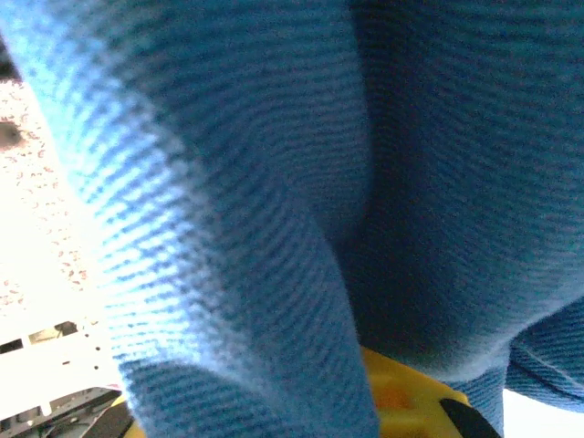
which is nearer, the spot at pixel (x=89, y=353) or the spot at pixel (x=142, y=323)
Tell me briefly. -> The nearer one is the spot at pixel (x=142, y=323).
Which one is farther, camera-wise: the spot at pixel (x=526, y=386) or the spot at pixel (x=154, y=312)? Tell me briefly. -> That's the spot at pixel (x=526, y=386).
Estimate depth: the spot at pixel (x=101, y=380). Tell me briefly. -> Roughly 36.0 centimetres from the viewpoint.
